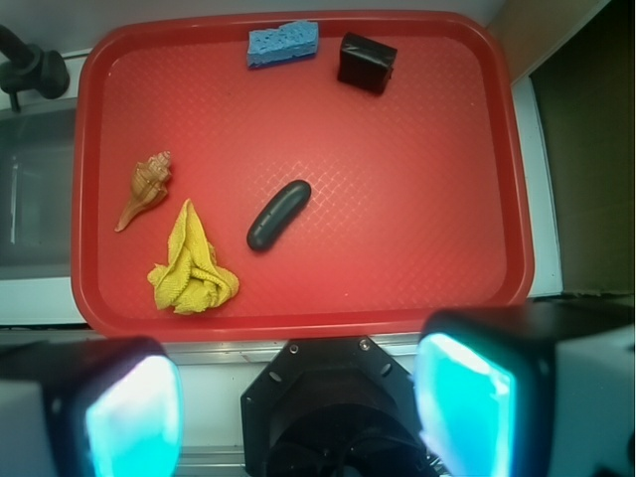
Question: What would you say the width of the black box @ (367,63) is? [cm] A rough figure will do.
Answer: roughly 5 centimeters

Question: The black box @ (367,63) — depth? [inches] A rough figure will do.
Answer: Depth: 11 inches.

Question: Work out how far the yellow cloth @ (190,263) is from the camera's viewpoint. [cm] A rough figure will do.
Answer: The yellow cloth @ (190,263) sits about 26 centimeters away.

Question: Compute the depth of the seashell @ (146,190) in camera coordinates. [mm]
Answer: 280 millimeters or so.

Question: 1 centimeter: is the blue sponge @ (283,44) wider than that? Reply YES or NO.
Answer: YES

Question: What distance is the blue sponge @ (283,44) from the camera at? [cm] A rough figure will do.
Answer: Close to 29 centimeters.

